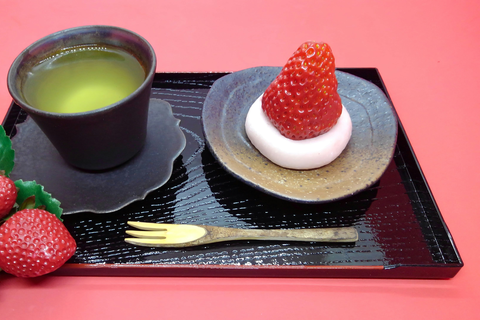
Longest visible extent of the glazed ceramic plate at (x=291, y=181)? Give it in centimeters. Number only.

11.5

Tell me how wide the white mochi is. Give it in centimeters. Number only.

5.7

real length of the black saucer? Give it in centimeters. Number only.

9.7

